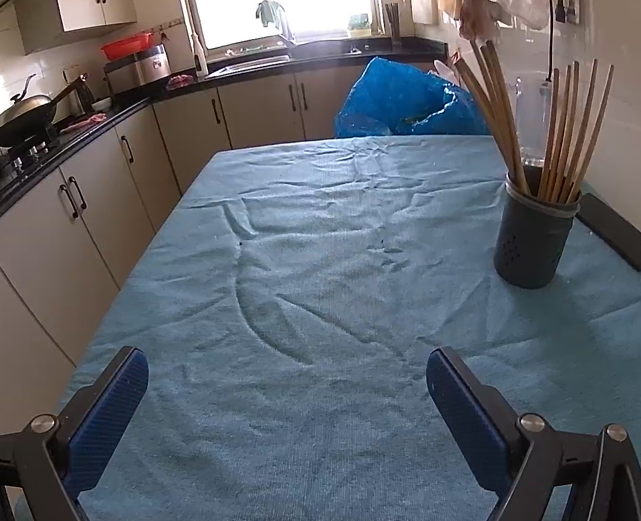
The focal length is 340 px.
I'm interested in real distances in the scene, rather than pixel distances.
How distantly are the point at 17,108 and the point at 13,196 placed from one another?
477 millimetres

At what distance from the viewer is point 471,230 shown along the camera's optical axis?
390 mm

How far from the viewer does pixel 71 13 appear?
97.1 cm

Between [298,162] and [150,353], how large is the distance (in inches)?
16.59

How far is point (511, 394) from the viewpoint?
0.223 meters

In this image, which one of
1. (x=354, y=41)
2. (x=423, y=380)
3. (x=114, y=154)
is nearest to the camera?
(x=423, y=380)

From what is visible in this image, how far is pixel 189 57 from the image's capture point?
173.4 centimetres

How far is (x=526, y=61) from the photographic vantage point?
2.298ft

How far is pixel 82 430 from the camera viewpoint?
6.0 cm

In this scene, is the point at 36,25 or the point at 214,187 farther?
the point at 36,25

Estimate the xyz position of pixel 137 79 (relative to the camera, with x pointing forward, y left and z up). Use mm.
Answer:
(1301, 857, 870)

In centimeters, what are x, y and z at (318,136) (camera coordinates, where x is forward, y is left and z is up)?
(156.4, 0.4, 59.1)

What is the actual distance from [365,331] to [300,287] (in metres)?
0.085

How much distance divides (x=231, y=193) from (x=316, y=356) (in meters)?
0.338

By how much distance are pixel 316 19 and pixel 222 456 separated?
2.191m

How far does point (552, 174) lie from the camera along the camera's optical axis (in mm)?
285

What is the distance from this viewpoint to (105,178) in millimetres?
1102

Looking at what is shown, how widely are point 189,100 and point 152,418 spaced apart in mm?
1581

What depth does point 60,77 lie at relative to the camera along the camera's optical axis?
129.0 centimetres

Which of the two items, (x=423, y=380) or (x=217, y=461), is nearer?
(x=217, y=461)

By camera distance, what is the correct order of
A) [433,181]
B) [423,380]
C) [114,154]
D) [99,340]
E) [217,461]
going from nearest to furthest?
[217,461] < [423,380] < [99,340] < [433,181] < [114,154]

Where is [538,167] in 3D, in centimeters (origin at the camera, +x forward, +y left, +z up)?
(29.8, -23.1, 9.3)

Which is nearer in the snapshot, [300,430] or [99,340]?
[300,430]
